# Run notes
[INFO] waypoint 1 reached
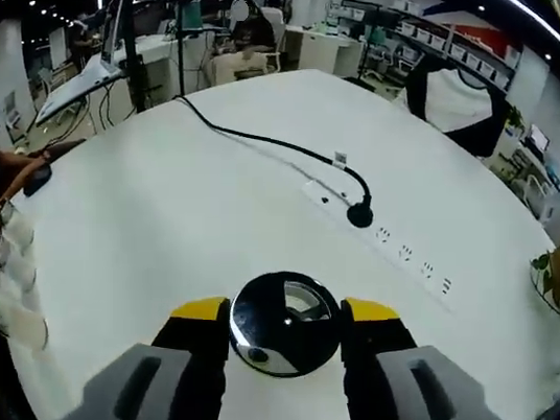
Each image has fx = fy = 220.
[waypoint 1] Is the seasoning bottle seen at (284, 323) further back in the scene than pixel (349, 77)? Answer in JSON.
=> {"estimate": false}
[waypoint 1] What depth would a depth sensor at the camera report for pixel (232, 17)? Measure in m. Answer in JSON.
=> {"estimate_m": 2.56}
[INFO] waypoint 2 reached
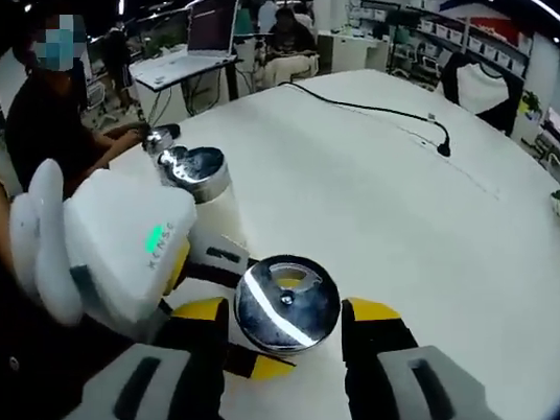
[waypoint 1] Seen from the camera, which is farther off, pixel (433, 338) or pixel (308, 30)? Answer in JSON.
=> {"estimate": "pixel (308, 30)"}
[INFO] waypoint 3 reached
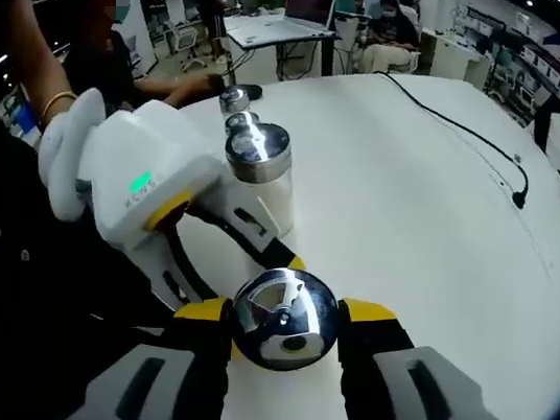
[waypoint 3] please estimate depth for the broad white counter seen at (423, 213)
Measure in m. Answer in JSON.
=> {"estimate_m": 0.26}
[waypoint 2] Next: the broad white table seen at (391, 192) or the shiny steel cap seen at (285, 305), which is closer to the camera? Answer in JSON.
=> {"estimate": "shiny steel cap"}
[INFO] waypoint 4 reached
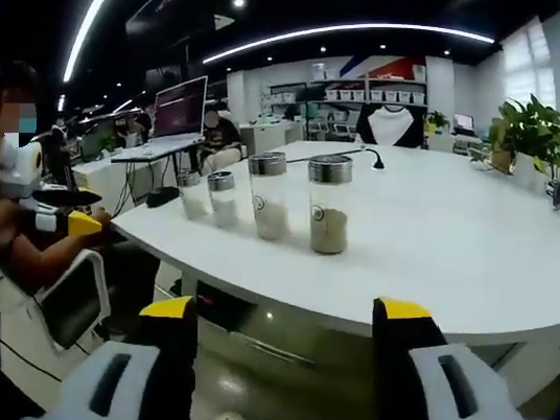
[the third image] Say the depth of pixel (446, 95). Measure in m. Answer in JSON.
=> {"estimate_m": 0.48}
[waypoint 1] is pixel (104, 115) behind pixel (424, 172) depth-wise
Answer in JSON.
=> {"estimate": true}
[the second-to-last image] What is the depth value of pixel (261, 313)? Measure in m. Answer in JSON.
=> {"estimate_m": 0.10}
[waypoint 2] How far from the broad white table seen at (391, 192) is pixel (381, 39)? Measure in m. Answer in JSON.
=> {"estimate_m": 5.54}
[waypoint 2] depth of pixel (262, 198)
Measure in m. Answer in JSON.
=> {"estimate_m": 0.32}
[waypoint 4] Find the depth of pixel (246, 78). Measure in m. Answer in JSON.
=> {"estimate_m": 5.59}
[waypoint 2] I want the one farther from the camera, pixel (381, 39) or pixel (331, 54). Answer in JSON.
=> {"estimate": "pixel (381, 39)"}
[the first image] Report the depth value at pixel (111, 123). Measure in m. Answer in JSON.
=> {"estimate_m": 1.43}
